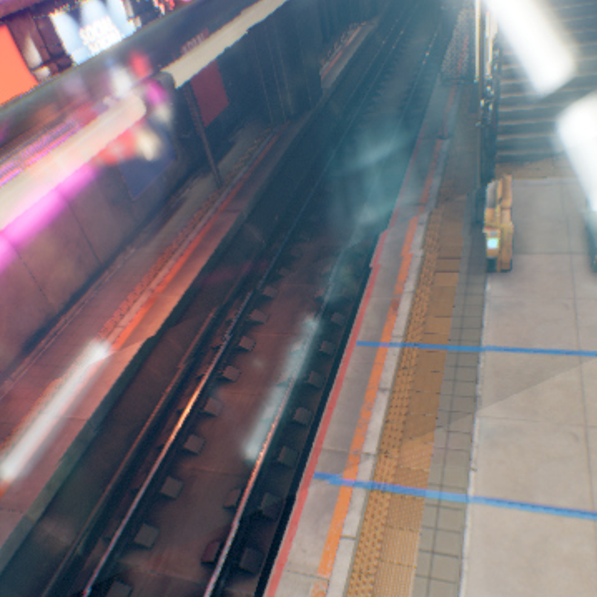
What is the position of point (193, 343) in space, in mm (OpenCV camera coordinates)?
(-2565, 1160, 13068)

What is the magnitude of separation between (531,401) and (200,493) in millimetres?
6111

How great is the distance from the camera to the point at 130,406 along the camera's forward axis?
438 inches

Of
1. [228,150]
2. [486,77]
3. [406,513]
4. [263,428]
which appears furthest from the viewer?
[228,150]

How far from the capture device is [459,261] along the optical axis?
11813 millimetres

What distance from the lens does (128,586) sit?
8471 millimetres

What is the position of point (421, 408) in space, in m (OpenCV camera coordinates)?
(2.07, 1.87, 8.74)

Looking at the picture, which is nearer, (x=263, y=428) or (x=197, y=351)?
(x=263, y=428)

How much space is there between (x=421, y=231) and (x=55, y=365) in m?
9.03

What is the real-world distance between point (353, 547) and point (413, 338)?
4.34 meters

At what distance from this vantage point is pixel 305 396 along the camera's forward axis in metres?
11.2

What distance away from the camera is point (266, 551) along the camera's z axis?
28.0 ft

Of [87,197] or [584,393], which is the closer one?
[584,393]

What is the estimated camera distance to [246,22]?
2.70 metres

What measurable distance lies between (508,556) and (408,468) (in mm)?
1853

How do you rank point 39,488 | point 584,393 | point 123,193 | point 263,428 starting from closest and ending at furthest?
point 584,393
point 39,488
point 263,428
point 123,193

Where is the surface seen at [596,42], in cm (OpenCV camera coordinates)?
(802, -679, 1500)

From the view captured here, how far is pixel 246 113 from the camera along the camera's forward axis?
73.6 feet

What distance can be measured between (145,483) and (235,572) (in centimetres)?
272

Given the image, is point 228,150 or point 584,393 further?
point 228,150

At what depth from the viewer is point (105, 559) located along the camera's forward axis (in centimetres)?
861

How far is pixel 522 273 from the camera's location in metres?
11.0

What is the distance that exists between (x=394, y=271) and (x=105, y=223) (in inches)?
310
